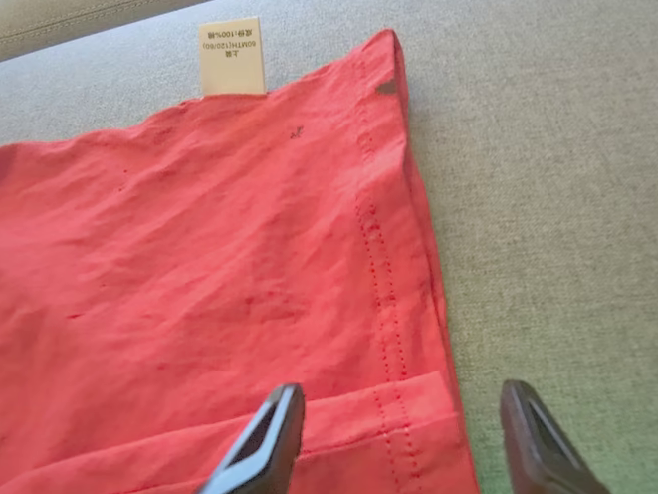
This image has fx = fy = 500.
Prompt: Looking at the white care label, how wide is it? Use a full sentence.
Response: To grasp the white care label, the gripper must open about 2.7 centimetres.

Prompt: Please give distance of the white care label @ (230, 47) from the red garment @ (76, 291). Use a full sentence.
Response: The straight-line distance between the white care label @ (230, 47) and the red garment @ (76, 291) is 12.1 centimetres.

Prompt: Who is nearer to the camera, the red garment @ (76, 291) or the white care label? Use a full sentence.
Response: Of the red garment @ (76, 291) and the white care label, the one in front from the camera's view is the red garment.

